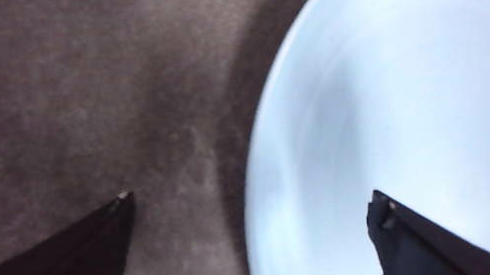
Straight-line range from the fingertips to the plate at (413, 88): 8.0 cm.
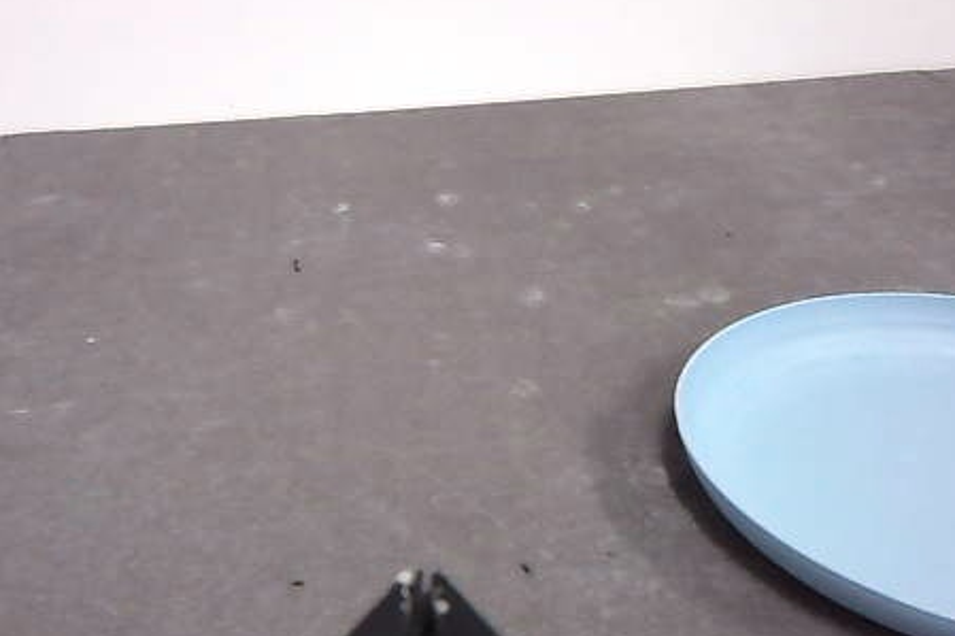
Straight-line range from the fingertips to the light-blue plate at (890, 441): 27.6 cm.
